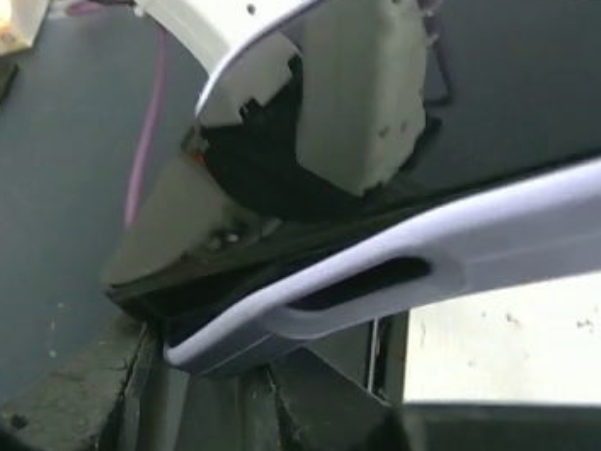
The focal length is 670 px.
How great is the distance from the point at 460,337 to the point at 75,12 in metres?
0.586

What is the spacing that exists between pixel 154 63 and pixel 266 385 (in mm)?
635

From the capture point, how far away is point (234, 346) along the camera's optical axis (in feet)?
0.329

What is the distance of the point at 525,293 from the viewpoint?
45.5cm

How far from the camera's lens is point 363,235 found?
81 millimetres

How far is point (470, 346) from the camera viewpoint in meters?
0.449

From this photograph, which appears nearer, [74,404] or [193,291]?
[74,404]

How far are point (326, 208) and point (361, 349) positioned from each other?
396 mm

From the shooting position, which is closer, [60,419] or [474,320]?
[60,419]

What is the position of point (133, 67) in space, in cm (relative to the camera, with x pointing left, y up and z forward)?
(17.5, 16.7, 68.9)

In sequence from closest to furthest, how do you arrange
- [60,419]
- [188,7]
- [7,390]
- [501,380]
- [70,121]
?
[60,419] < [188,7] < [501,380] < [7,390] < [70,121]

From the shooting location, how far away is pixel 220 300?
100 mm

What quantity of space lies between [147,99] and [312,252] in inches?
23.97

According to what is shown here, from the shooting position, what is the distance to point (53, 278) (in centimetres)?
58.7

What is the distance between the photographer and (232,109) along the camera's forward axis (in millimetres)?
108

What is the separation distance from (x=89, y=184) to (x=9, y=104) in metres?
0.190

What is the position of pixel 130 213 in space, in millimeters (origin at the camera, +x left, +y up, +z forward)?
(154, 11, 593)

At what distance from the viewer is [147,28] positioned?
0.712 meters

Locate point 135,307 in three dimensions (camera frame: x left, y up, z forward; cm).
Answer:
(2.7, -1.4, 10.9)

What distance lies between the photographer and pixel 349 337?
47.6cm

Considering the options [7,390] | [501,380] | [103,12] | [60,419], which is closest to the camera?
[60,419]

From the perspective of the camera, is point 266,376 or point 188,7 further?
point 188,7

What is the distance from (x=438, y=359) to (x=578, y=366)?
81 mm
